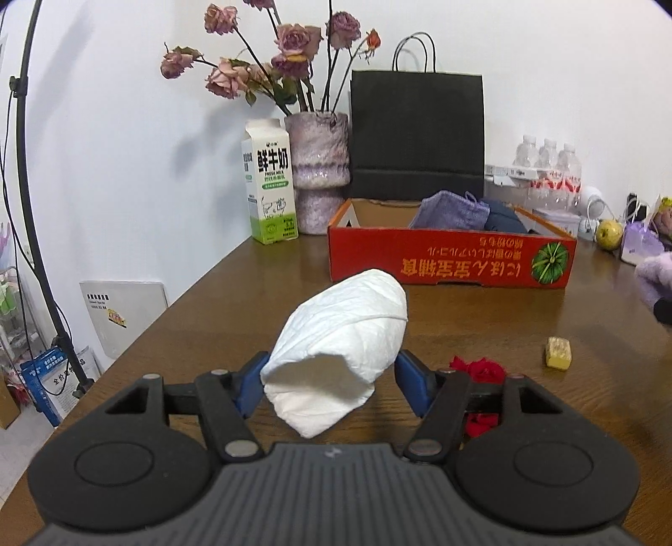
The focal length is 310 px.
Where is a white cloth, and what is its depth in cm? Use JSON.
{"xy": [344, 336], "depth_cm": 12.7}
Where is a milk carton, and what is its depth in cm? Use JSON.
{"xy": [267, 158], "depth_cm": 51.7}
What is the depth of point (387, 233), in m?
0.354
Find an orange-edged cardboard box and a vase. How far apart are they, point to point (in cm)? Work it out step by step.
Orange-edged cardboard box: pixel (369, 234), depth ≈ 35.7 cm
Vase: pixel (318, 137), depth ≈ 52.8 cm
Gap in the image plane ≈ 21.8 cm
Depth gap = 52.8 - 35.7 = 17.1 cm
Total distance = √(gap in the image plane² + depth gap²) = √(21.8² + 17.1²) = 27.7 cm
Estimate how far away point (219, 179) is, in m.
0.701
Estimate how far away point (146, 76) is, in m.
0.598
